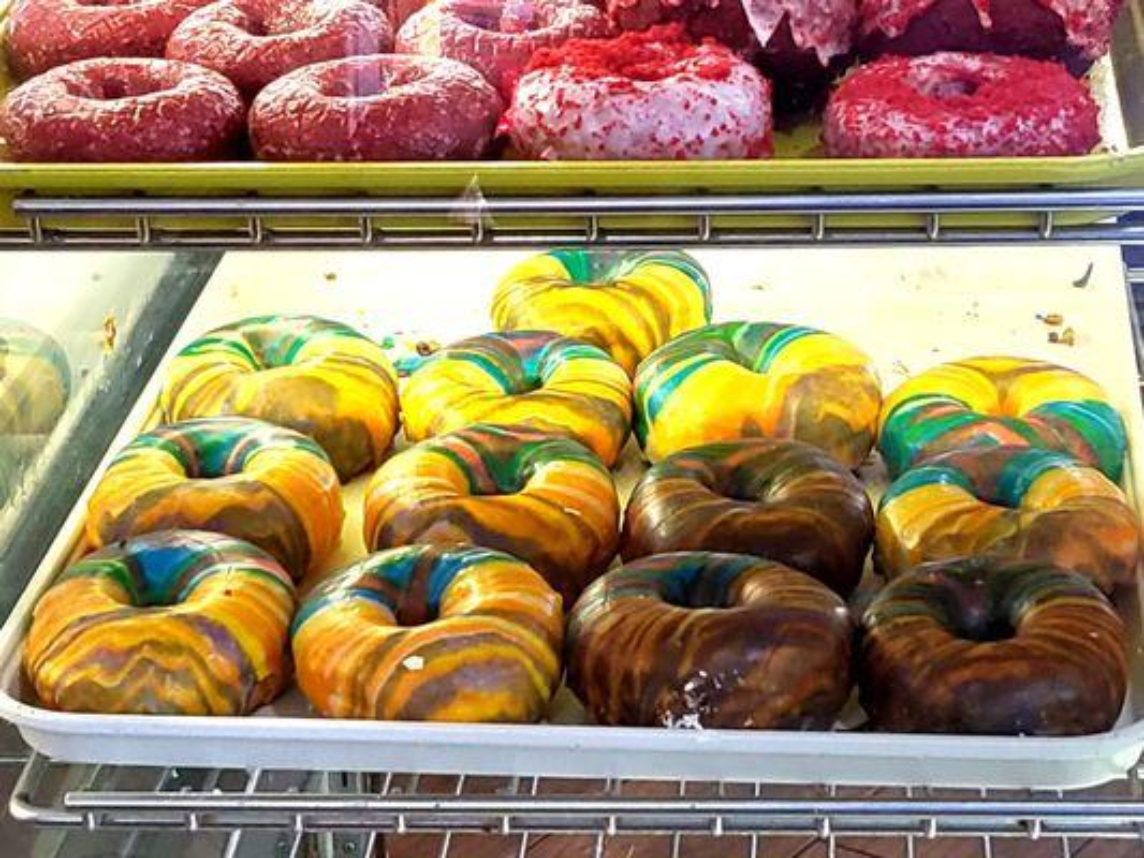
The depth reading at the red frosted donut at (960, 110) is 901 millimeters.
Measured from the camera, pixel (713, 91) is 914 millimeters away.
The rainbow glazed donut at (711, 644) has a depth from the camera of 941 millimeters.
